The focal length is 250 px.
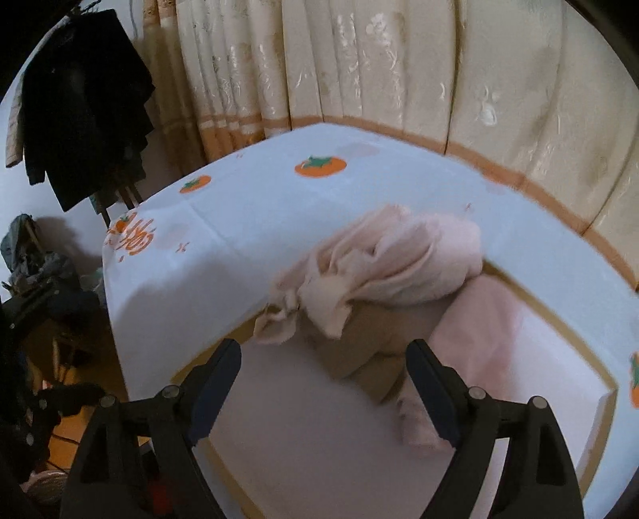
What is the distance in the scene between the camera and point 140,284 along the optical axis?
232 mm

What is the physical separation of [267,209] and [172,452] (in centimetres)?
28.9

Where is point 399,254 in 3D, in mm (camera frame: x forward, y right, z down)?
(152, 50, -13)

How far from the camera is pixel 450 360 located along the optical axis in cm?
13.0

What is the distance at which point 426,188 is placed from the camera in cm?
31.7

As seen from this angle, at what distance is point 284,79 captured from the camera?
50.4cm

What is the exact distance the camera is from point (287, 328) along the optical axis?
0.534 ft

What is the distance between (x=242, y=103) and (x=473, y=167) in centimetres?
69.7

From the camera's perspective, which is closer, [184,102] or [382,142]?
[382,142]

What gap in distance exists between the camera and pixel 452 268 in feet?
0.519

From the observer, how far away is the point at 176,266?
0.806 ft

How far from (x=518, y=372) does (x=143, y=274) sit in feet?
1.311

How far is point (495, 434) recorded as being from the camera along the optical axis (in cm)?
4.7

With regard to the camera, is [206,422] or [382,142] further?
[382,142]

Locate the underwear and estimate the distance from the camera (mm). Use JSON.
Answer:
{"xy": [383, 272], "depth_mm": 156}

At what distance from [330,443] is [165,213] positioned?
385 millimetres

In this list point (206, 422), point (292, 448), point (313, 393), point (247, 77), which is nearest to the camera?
point (206, 422)

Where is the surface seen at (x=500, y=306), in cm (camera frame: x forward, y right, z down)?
(14.9, 13.5, 2.4)
